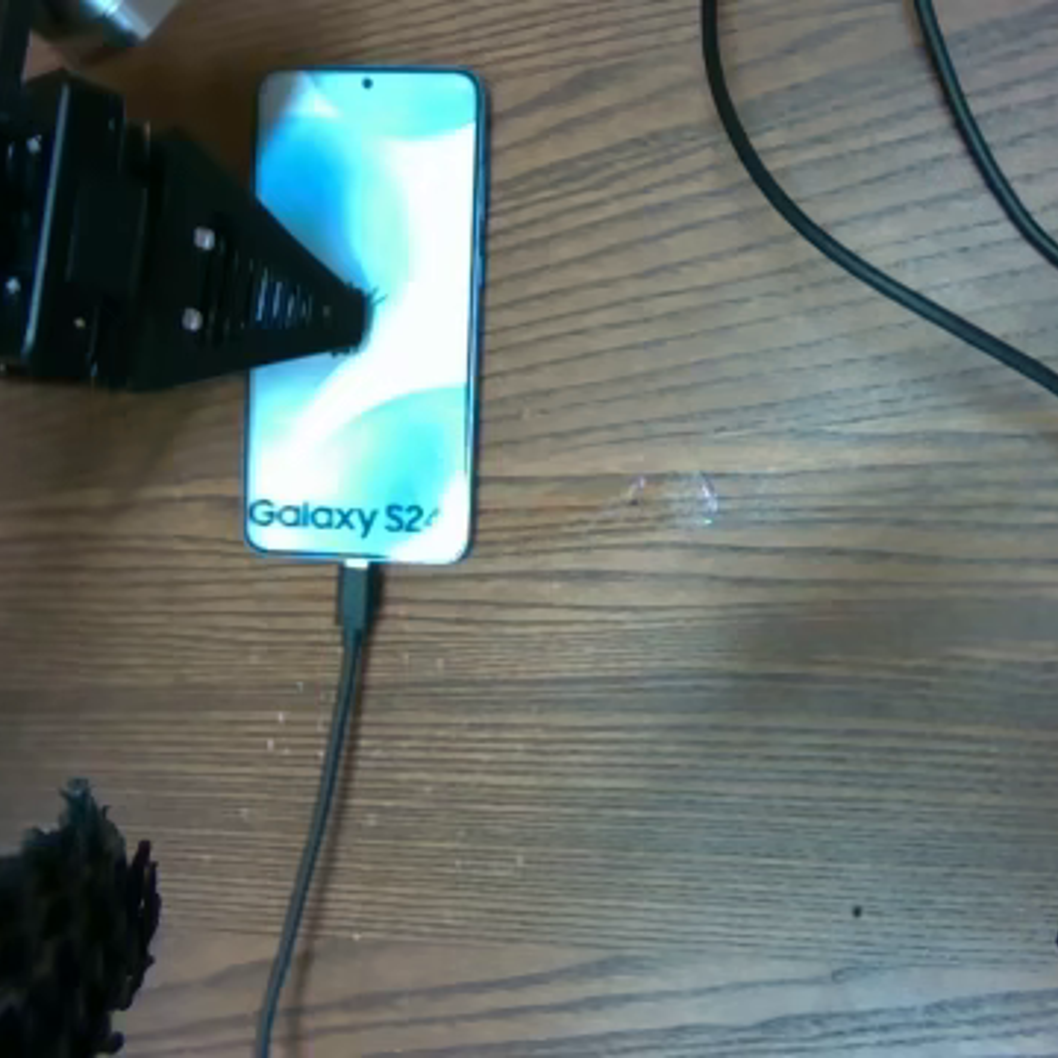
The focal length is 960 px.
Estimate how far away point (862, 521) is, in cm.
28.4
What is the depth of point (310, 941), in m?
0.334
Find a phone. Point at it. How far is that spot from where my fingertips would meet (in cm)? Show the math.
Where the fingertips would meet: at (632, 874), depth: about 9.5 cm
Phone: at (371, 133), depth: about 30.9 cm
Ahead = object depth - fingertip depth = 30.9 - 9.5 = 21.4 cm
Right of the fingertips: about -8.5 cm
Down from the fingertips: about -16.2 cm
Straight-line distance = sqrt(ahead^2 + right^2 + down^2) = sqrt(21.4^2 + (-8.5)^2 + (-16.2)^2) = 28.2 cm
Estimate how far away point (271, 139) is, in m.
0.317
